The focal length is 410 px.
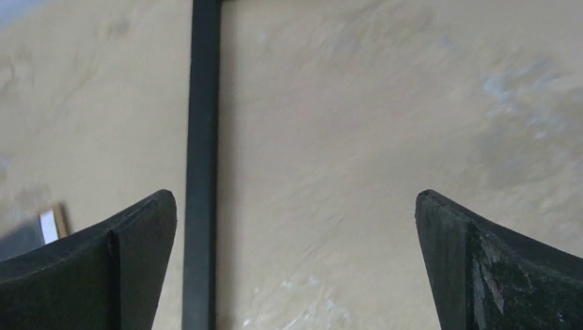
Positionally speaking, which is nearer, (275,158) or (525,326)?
(525,326)

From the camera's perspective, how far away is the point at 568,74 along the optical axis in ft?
0.81

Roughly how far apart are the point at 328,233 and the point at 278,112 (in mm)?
93

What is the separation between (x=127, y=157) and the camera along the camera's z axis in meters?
0.32

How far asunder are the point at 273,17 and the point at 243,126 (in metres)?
0.09

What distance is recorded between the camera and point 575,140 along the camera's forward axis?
0.791 feet

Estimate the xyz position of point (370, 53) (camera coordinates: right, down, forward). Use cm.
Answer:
(5.6, -7.8, 28.4)

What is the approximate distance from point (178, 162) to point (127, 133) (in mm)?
53

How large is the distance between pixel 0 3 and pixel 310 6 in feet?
1.01

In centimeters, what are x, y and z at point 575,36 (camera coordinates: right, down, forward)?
(17.9, -8.1, 25.0)

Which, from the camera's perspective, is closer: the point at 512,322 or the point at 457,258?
the point at 512,322

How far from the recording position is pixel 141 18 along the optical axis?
341mm

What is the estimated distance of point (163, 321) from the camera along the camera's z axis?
29.1 centimetres

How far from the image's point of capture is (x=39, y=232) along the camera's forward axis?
33.1 centimetres

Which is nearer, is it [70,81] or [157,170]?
[157,170]

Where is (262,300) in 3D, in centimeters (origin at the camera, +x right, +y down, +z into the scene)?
(-1.9, 9.1, 27.5)

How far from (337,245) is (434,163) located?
83 mm

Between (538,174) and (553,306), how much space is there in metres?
0.20

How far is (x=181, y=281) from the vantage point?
0.29 metres

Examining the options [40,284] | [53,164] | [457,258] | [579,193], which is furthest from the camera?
[53,164]

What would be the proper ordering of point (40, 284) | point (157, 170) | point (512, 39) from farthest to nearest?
point (157, 170) → point (512, 39) → point (40, 284)

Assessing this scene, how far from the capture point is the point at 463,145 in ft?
0.85

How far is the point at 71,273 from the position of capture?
8.3cm
